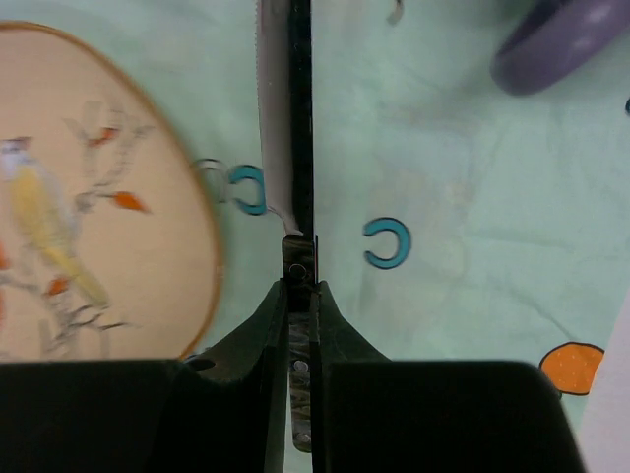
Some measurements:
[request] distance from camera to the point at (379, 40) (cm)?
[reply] The z-distance from the camera to the point at (379, 40) is 17 centimetres.
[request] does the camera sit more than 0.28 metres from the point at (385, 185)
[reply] Nope
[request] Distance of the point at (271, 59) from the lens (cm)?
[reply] The point at (271, 59) is at a depth of 11 centimetres.
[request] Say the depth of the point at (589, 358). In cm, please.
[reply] The distance from the camera to the point at (589, 358) is 20 centimetres.
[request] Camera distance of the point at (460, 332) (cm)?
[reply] The range from the camera to the point at (460, 332) is 21 centimetres.
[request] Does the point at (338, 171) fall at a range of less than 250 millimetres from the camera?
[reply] Yep
